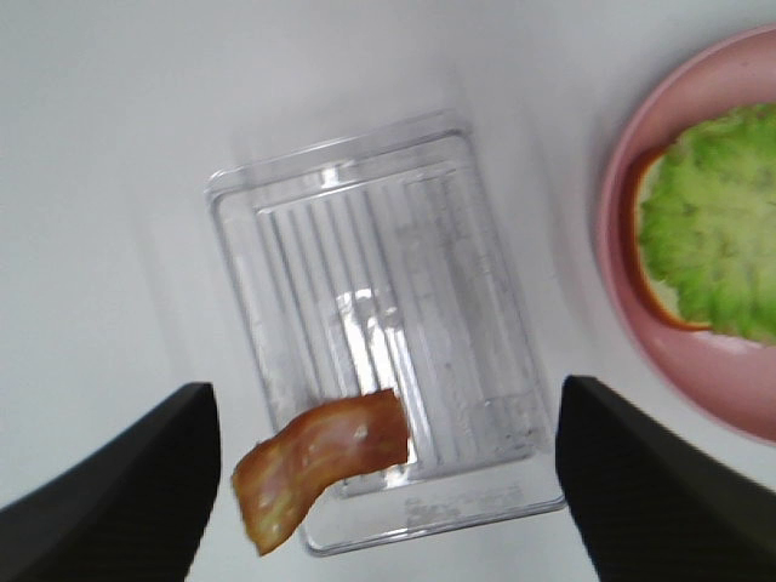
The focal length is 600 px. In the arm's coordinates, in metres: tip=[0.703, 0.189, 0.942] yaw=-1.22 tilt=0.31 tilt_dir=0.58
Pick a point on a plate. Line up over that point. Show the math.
Plate: at (725, 372)
Going straight down, the gripper lands at: (405, 299)
Gap right in the image ≈ 0.169 m
Gap up in the image ≈ -0.033 m
Image right, in the arm's axes = (cos(yaw), sin(yaw)) = (cos(-1.22), sin(-1.22)) = (0.344, -0.939)
Image up, in the arm's axes = (-sin(yaw), cos(yaw)) = (0.939, 0.344)
Move = gap right · image right + gap up · image up = 0.169 · (0.344, -0.939) + (-0.033) · (0.939, 0.344) = (0.027, -0.170) m
Target = tip + move = (0.703, 0.189) + (0.027, -0.170) = (0.730, 0.019) m
Length of the move = √(0.027² + (-0.170)²) = 0.172 m
Lined up before the move (within 0.02 m)? 0.172 ≥ 0.02, so no
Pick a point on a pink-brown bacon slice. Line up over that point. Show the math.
Pink-brown bacon slice: at (348, 437)
Going straight down, the gripper lands at: (405, 299)
Gap right in the image ≈ -0.030 m
Gap up in the image ≈ -0.075 m
Image right, in the arm's axes = (cos(yaw), sin(yaw)) = (cos(-1.22), sin(-1.22)) = (0.344, -0.939)
Image up, in the arm's axes = (-sin(yaw), cos(yaw)) = (0.939, 0.344)
Move = gap right · image right + gap up · image up = -0.030 · (0.344, -0.939) + (-0.075) · (0.939, 0.344) = (-0.081, 0.002) m
Target = tip + move = (0.703, 0.189) + (-0.081, 0.002) = (0.622, 0.191) m
Length of the move = √((-0.081)² + 0.002²) = 0.081 m
Lined up before the move (within 0.02 m)? 0.081 ≥ 0.02, so no
